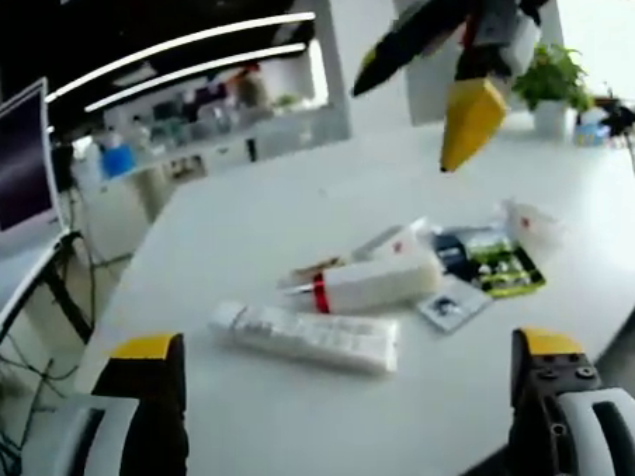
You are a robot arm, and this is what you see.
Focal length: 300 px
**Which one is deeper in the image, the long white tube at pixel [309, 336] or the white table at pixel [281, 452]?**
the long white tube

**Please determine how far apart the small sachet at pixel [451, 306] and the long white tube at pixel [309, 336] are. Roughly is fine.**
approximately 14cm

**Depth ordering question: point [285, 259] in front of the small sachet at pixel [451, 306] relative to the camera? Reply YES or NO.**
NO

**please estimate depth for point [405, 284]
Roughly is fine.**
approximately 29cm

